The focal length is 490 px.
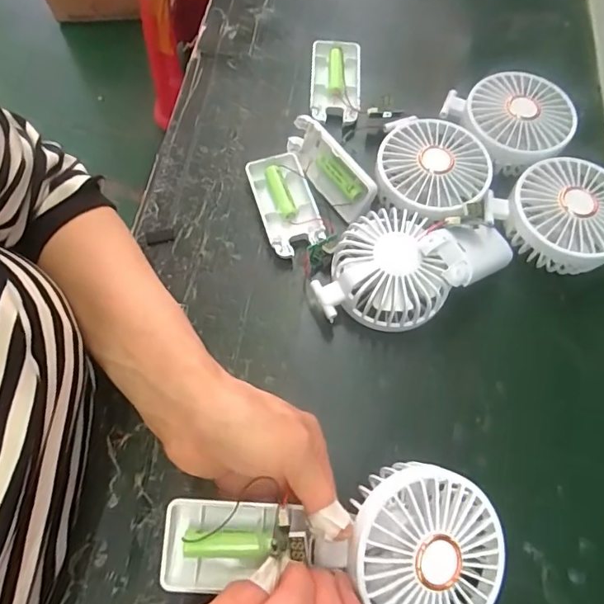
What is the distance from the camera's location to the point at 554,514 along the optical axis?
12.74 inches

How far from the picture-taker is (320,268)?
382mm

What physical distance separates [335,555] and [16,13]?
1961mm

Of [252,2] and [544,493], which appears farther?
[252,2]

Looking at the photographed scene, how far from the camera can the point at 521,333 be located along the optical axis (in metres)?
0.365

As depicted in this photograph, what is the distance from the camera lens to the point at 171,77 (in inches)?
46.17

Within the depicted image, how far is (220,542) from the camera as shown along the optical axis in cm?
26.9

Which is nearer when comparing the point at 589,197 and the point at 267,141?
the point at 589,197

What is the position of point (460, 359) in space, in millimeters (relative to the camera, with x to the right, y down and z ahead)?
(114, 40, 356)

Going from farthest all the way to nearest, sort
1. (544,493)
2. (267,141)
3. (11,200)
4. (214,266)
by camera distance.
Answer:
(267,141), (214,266), (544,493), (11,200)

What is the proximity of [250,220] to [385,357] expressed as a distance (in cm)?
15.5

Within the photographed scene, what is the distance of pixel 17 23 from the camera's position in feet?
5.201

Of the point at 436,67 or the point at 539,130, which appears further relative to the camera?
the point at 436,67

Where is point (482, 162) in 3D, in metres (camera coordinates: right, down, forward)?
(0.140, -0.110, 0.375)

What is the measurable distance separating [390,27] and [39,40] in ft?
5.197

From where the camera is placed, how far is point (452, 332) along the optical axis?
1.183 ft

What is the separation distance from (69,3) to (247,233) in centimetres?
157.0

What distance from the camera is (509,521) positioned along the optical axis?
12.64 inches

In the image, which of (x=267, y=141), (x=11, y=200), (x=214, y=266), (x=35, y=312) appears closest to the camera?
(x=35, y=312)

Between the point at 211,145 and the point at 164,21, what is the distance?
80.7 cm

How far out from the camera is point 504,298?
37.2 cm

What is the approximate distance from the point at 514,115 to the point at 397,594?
0.349m

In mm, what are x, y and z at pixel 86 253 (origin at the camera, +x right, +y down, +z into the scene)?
(-133, -31, 299)
